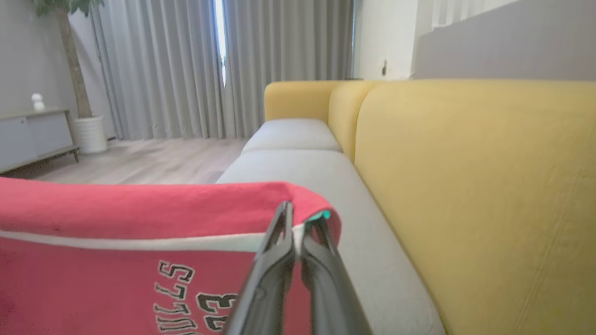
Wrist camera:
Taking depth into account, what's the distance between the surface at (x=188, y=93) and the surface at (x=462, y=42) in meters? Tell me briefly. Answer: About 3.0 m.
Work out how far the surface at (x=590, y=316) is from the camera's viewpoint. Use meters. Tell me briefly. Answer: About 0.3 m from the camera.
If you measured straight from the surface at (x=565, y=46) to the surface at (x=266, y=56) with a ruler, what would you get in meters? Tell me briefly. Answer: The distance is about 2.9 m.
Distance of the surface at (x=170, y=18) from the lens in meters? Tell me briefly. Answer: Depth: 3.1 m.
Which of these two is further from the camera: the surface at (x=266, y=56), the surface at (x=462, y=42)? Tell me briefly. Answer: The surface at (x=266, y=56).
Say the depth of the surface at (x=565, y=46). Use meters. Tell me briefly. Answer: The surface at (x=565, y=46) sits about 0.6 m away.
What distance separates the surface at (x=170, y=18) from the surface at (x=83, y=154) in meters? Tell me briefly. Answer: approx 1.7 m
